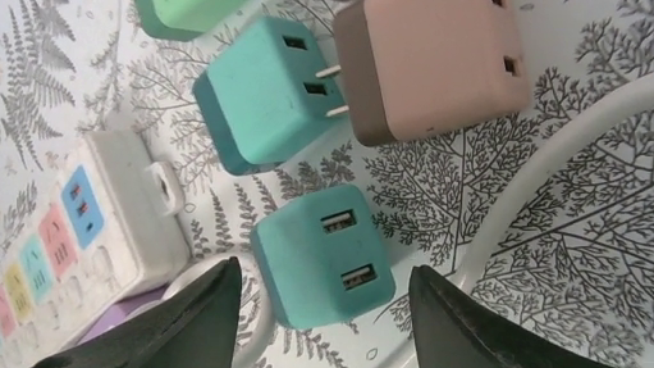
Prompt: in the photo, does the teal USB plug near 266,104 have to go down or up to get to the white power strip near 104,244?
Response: Down

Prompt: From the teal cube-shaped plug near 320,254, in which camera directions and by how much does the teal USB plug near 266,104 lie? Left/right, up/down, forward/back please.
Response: 0.018 m left; 0.048 m up; 0.013 m forward

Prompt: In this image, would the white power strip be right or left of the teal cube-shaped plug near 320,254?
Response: Left

